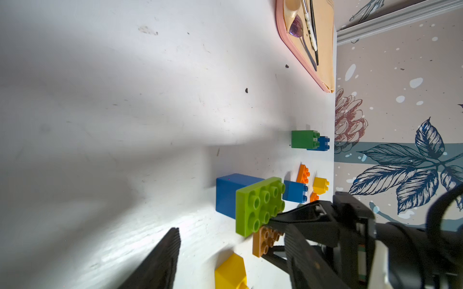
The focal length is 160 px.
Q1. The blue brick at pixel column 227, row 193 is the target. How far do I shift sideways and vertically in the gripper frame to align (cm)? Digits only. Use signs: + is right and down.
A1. -0.4, 2.3

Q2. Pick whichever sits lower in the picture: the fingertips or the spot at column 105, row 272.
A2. the spot at column 105, row 272

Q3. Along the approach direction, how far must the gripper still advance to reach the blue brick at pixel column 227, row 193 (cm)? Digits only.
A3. 5.6

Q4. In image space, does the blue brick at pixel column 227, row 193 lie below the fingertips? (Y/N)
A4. N

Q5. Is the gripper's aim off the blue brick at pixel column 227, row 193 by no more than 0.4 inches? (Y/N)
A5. N

